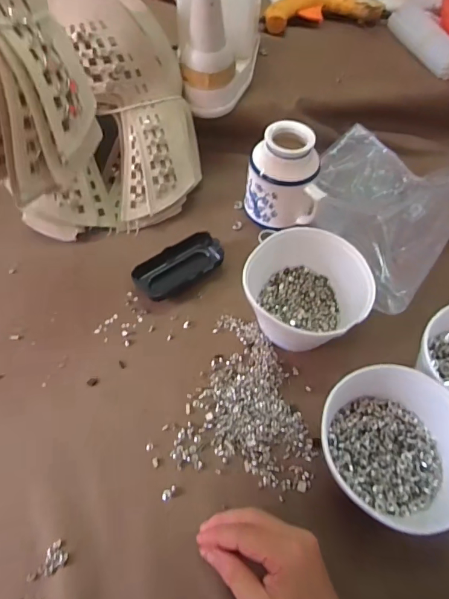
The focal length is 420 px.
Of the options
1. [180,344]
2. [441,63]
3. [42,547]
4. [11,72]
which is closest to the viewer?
[11,72]

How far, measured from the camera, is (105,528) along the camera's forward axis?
37.4 centimetres

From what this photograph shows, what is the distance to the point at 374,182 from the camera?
578 millimetres

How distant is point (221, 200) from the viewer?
0.581 metres

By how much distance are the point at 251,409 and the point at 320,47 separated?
0.587 metres

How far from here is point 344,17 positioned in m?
0.692

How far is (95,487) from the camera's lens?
1.275ft

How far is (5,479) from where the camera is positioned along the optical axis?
385 millimetres

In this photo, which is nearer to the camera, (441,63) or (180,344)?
(180,344)

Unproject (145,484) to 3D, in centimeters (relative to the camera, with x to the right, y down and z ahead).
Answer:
(-7.4, 17.3, 39.1)

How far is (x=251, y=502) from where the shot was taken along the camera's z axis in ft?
1.265

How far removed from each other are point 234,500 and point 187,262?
0.271 meters

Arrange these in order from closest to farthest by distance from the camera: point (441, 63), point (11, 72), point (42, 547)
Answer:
1. point (11, 72)
2. point (42, 547)
3. point (441, 63)

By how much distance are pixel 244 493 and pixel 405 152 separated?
567 mm

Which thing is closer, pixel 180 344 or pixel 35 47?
pixel 35 47

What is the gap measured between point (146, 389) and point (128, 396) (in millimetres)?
19

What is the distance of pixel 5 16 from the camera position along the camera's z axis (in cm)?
30.5

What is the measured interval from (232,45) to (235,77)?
0.042 metres

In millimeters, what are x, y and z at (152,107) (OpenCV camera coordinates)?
(-88, -237, 515)

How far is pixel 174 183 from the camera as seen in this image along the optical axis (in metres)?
0.534

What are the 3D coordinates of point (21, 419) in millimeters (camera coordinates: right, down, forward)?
(-203, 120, 417)

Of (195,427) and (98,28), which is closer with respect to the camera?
(195,427)

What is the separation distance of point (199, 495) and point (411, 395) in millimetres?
222
